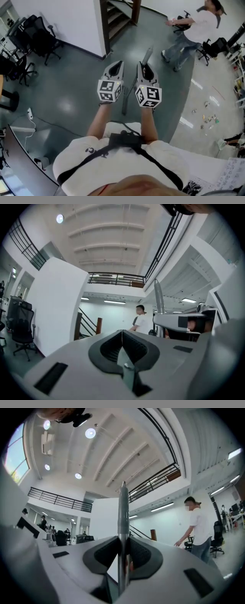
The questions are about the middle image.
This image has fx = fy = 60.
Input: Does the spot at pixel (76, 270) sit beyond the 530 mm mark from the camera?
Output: yes
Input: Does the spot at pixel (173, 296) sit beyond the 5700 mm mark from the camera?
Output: no
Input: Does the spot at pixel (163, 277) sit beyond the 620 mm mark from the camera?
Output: yes
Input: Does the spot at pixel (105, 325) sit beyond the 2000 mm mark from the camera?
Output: yes
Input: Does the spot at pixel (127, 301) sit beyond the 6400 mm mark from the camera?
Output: no
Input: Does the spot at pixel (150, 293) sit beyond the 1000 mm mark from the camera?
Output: yes
